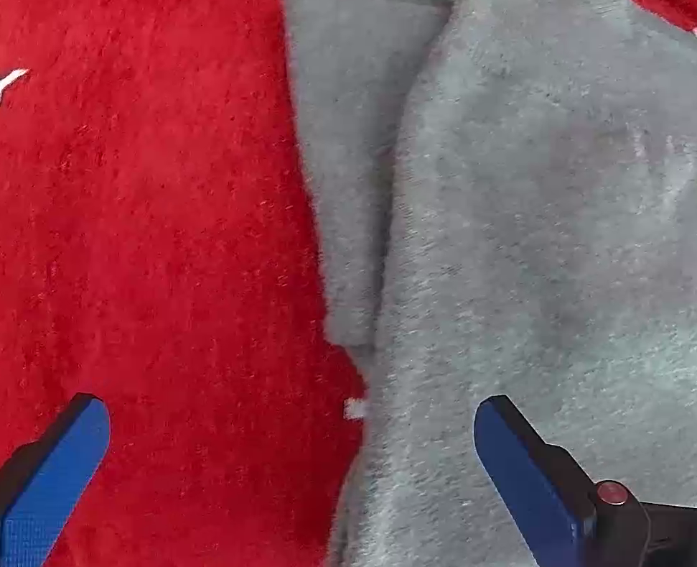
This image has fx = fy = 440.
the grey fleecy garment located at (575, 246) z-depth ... 0.150m
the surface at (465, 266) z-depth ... 0.146m
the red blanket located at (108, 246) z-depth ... 0.178m
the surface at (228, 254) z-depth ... 0.174m
